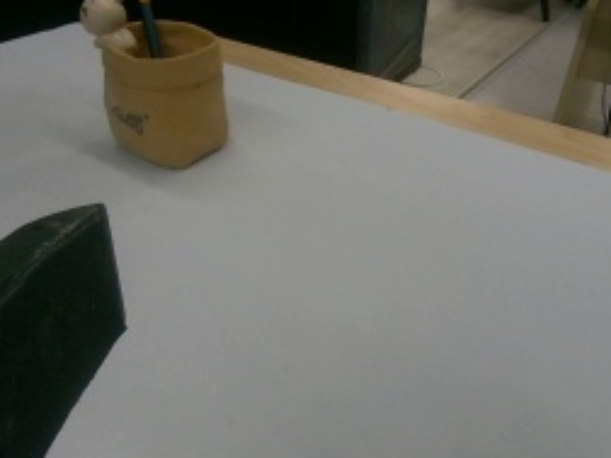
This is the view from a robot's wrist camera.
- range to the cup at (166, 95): 333 millimeters
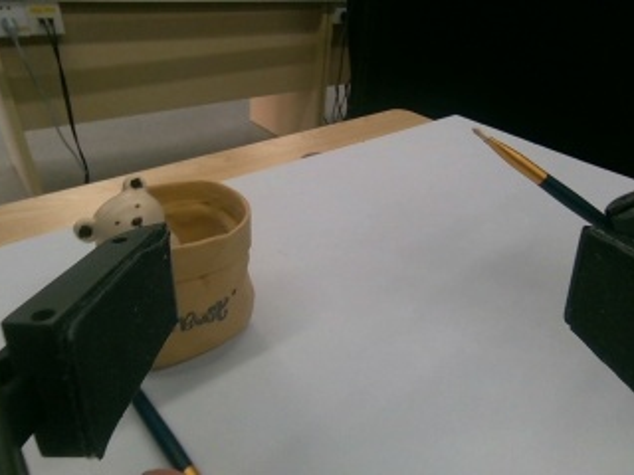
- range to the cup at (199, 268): 207 millimeters
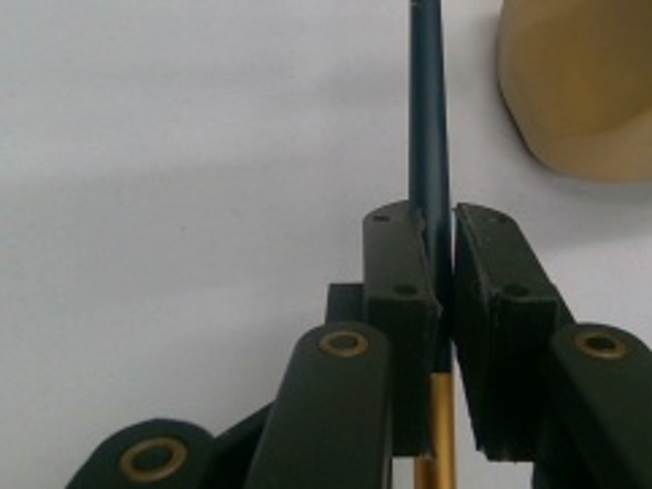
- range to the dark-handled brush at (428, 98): 119 millimeters
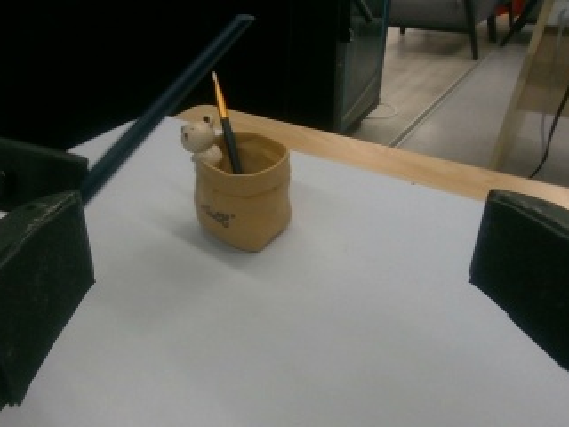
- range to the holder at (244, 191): 285 millimeters
